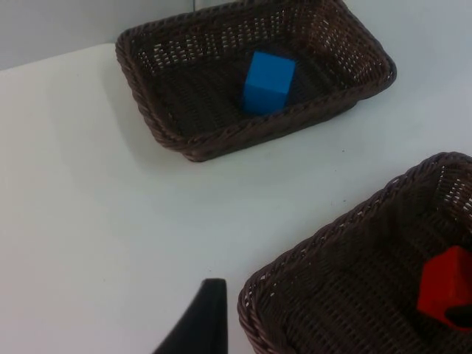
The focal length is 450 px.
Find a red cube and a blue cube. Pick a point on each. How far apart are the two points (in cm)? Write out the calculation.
Red cube: at (444, 286), depth ≈ 39.1 cm
Blue cube: at (269, 82), depth ≈ 50.5 cm
Difference in the image plane ≈ 24.7 cm
Depth difference = 50.5 - 39.1 = 11.4 cm
Distance = sqrt(difference in the image plane^2 + depth difference^2) = sqrt(24.7^2 + 11.4^2) = 27.2 cm
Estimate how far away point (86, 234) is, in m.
0.47
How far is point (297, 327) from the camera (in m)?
0.42
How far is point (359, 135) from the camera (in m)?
0.56
